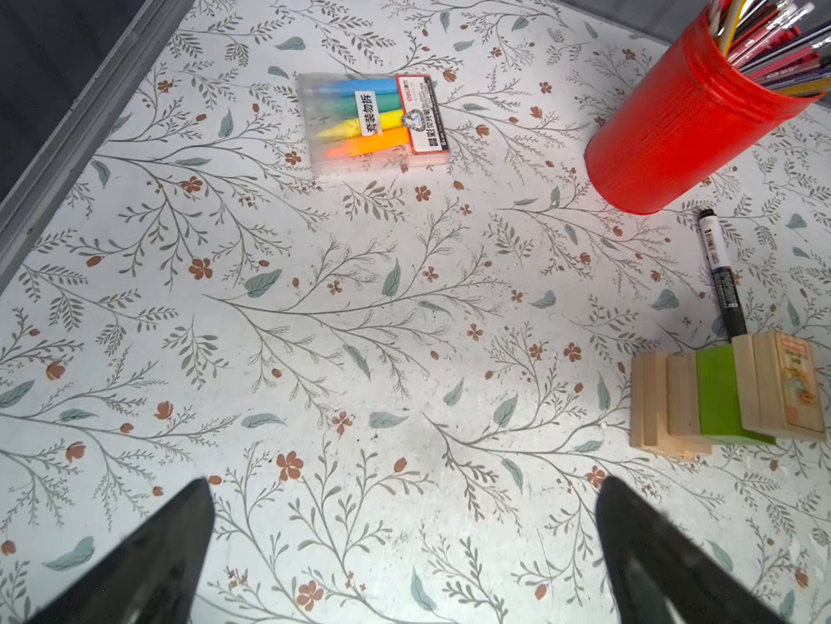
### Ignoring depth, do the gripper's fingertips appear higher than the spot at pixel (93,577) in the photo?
Yes.

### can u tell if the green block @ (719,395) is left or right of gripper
Right.

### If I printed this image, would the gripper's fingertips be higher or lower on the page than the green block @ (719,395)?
Lower.

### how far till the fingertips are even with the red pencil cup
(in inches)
10.6 in.

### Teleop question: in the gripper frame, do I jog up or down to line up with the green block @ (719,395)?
Down.

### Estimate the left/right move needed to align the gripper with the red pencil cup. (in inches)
9.4 in to the right.

